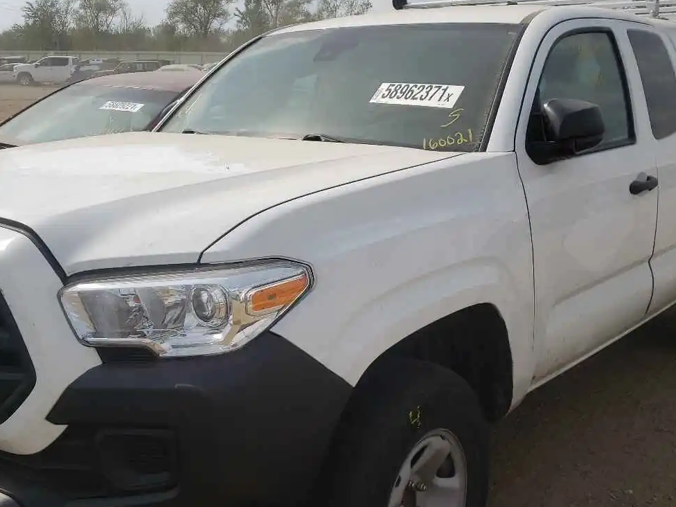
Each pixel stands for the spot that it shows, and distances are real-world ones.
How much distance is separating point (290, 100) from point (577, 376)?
255cm

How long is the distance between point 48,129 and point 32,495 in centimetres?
441

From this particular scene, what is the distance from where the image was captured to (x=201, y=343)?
1.97 metres

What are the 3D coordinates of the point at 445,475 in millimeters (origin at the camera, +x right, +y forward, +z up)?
(339, 2683, -700)

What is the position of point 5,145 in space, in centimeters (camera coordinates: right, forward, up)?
(-195, 496, 63)

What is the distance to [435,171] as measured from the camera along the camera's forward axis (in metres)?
2.66

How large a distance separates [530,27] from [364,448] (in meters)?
1.88

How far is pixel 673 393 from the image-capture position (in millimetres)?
4713

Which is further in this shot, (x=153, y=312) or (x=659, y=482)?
(x=659, y=482)

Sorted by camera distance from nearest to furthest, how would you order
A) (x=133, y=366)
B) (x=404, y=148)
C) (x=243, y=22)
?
(x=133, y=366) < (x=404, y=148) < (x=243, y=22)

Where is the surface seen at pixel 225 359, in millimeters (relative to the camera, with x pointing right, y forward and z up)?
(-260, 1957, -244)

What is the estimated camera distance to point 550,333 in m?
3.13

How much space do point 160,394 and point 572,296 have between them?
188cm

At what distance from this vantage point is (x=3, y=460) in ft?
6.88

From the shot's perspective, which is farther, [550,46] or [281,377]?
[550,46]

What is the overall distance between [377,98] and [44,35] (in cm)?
7005

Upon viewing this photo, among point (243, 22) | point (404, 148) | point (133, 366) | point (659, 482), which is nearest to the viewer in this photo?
point (133, 366)

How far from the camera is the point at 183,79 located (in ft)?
21.7

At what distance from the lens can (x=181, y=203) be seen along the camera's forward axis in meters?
2.26

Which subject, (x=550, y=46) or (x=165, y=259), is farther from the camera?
(x=550, y=46)

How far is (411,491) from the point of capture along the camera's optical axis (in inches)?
102

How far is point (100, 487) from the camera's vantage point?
2.00 m

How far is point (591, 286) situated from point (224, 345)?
190 centimetres
